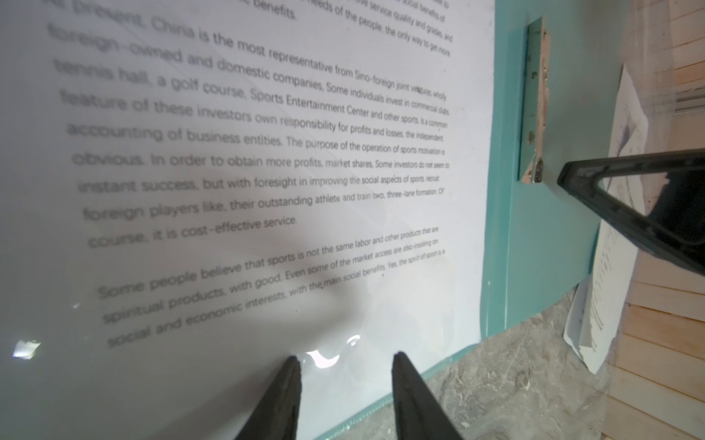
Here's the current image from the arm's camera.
How far away does the point at (134, 67) sit from the point where this was shot? -> 2.4 in.
Say the depth of the point at (220, 183). -> 3.0 in.
The point at (172, 284) or the point at (308, 417): which one is farther away from the camera? -> The point at (308, 417).
Estimate, in the real 3D scene, the distance from the point at (458, 401) to the point at (172, 284). -> 7.5 in.
Length of the straight line joining the point at (134, 67) and the point at (308, 417)? -> 5.0 in.
Is the point at (458, 401) less than 3 in away from where the picture was taken? Reply YES or NO. -> NO.
Relative to the camera, is the point at (102, 238) farther off than the point at (388, 355)? Reply YES or NO. -> NO.
